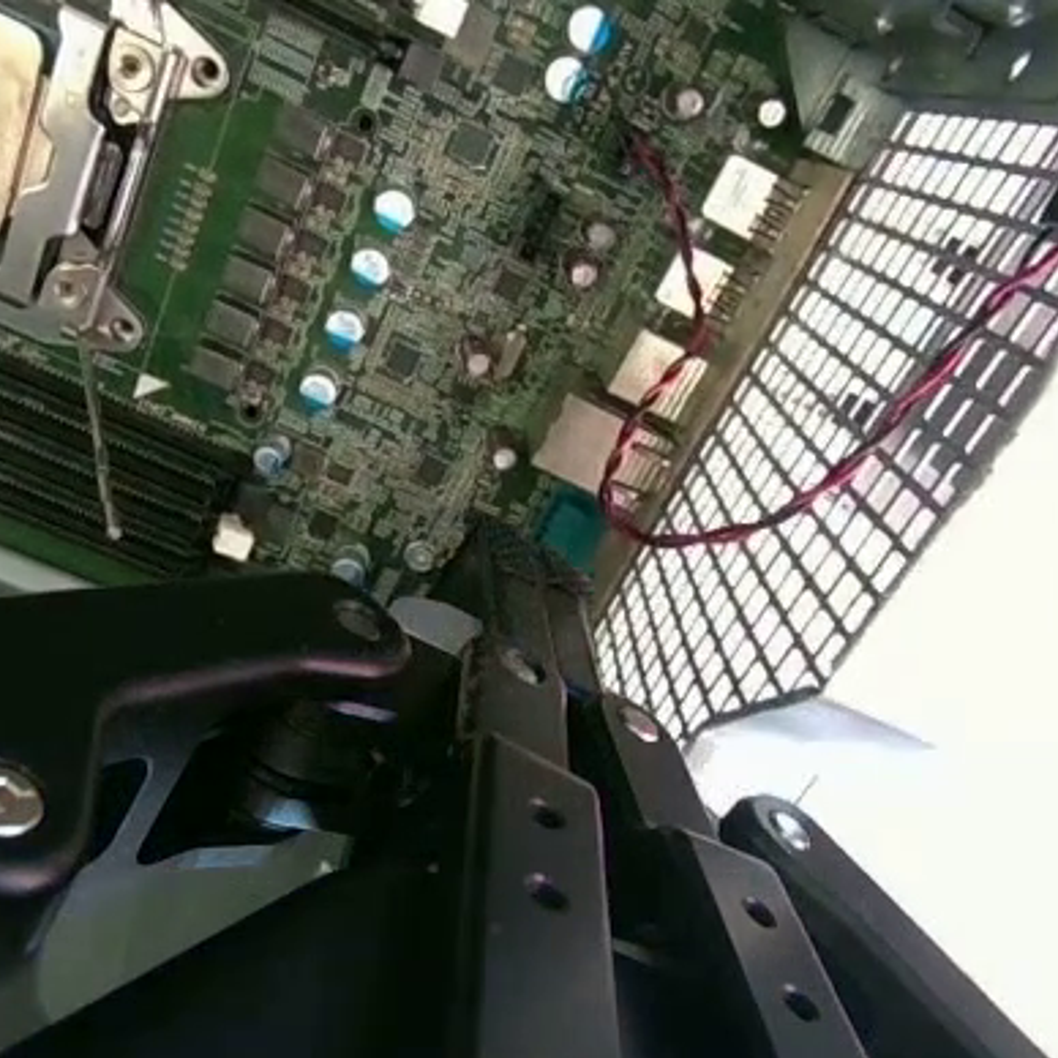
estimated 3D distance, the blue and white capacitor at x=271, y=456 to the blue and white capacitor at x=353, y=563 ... 3.1 centimetres
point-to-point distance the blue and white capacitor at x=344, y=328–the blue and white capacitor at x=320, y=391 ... 1.5 centimetres
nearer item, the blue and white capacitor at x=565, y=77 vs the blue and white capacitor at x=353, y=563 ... the blue and white capacitor at x=565, y=77
